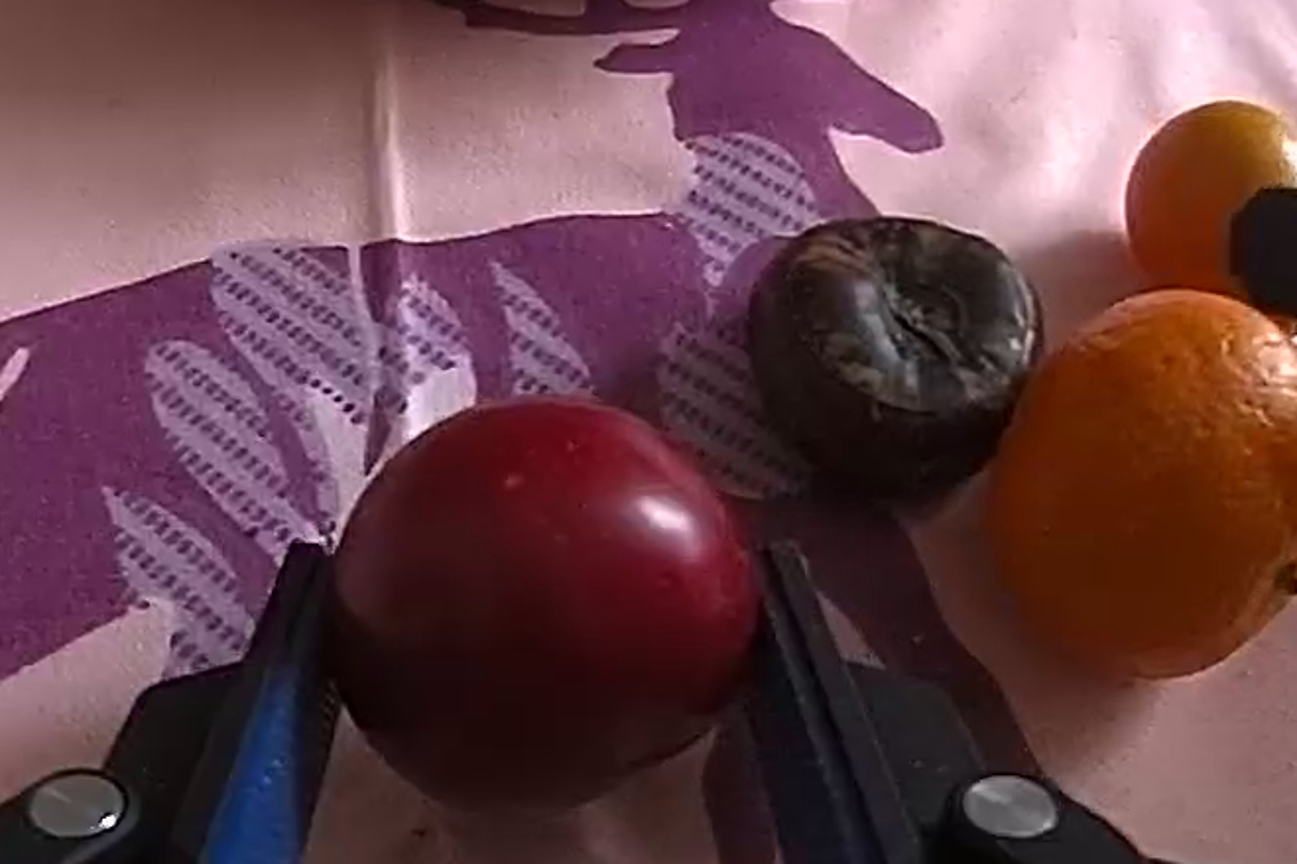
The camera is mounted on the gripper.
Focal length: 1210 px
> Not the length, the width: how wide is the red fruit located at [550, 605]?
Roughly 3.8cm.
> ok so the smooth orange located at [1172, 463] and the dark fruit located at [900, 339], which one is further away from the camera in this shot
The dark fruit.
